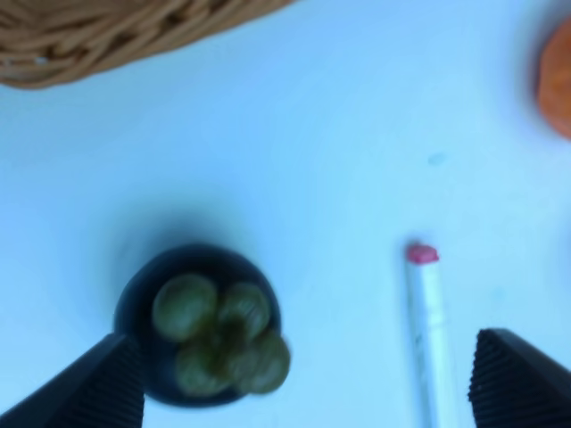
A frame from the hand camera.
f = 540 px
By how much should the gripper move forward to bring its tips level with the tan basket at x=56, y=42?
9.9 centimeters or so.

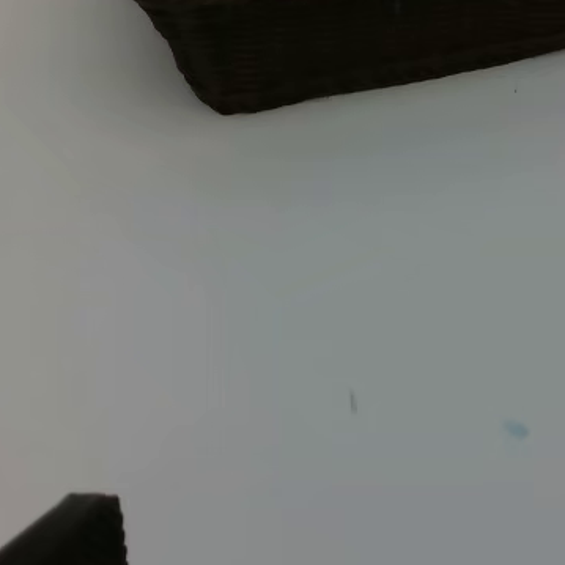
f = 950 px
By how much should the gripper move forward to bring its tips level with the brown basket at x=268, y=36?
38.1 centimeters or so.

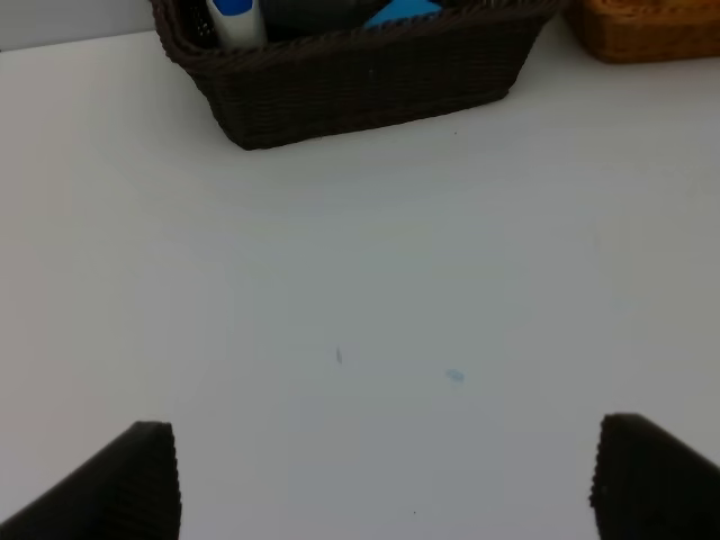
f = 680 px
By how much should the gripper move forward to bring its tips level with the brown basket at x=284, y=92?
38.2 centimeters or so.

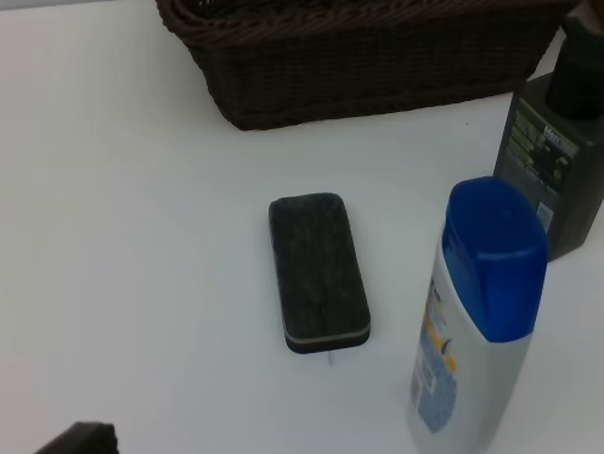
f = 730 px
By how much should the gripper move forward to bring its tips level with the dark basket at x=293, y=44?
36.9 centimeters or so.

